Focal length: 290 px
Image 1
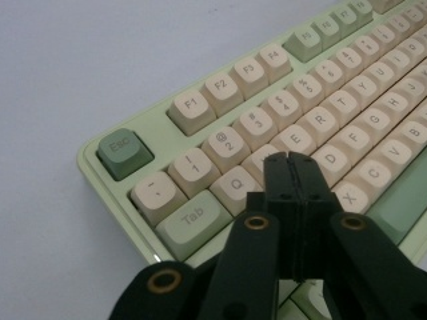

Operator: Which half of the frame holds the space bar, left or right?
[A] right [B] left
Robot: A
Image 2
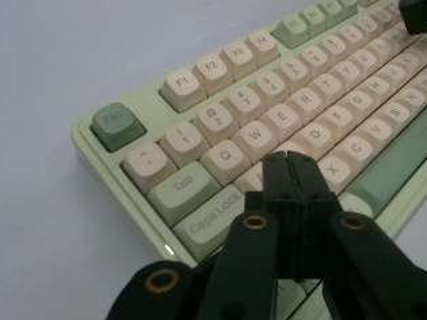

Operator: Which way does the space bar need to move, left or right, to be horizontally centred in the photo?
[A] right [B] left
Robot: B
